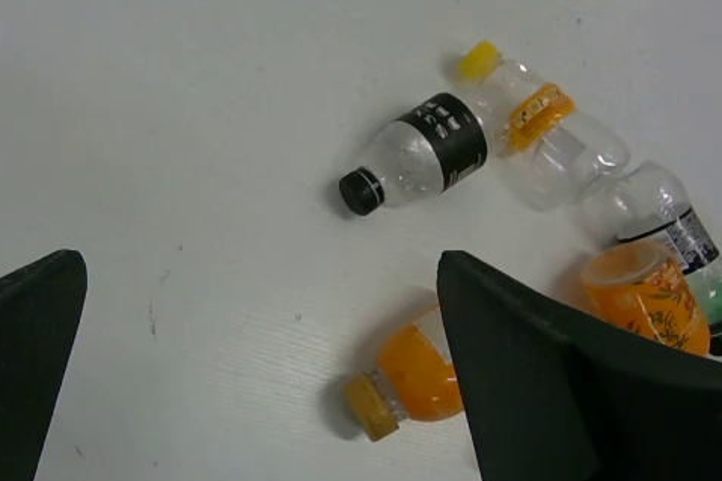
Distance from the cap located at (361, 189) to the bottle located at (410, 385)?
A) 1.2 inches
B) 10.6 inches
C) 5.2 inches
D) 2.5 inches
C

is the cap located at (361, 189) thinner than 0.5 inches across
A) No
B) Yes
A

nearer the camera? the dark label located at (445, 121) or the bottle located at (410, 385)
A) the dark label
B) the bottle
B

